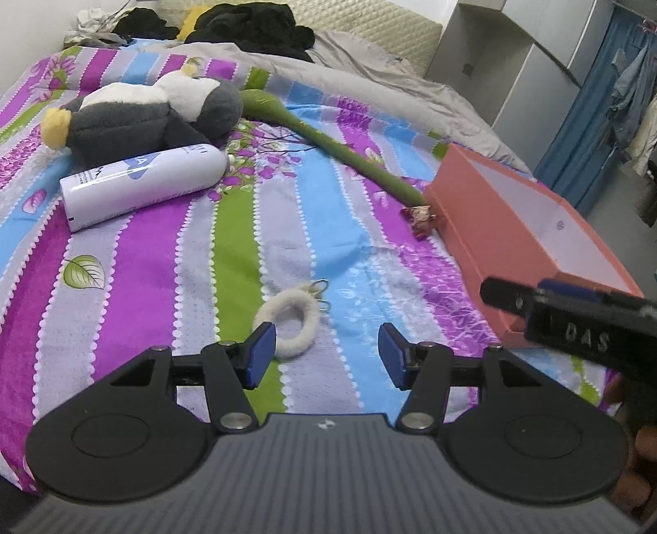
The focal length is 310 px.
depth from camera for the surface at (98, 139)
262 mm
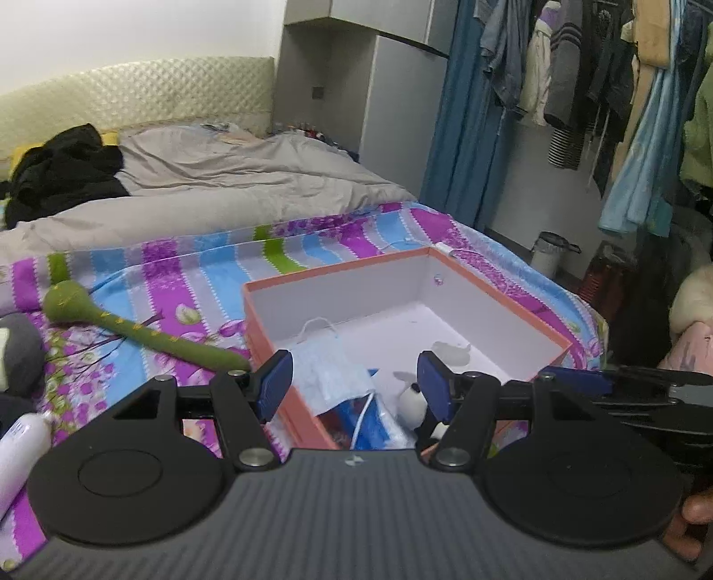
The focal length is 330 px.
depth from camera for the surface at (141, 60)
1267 mm
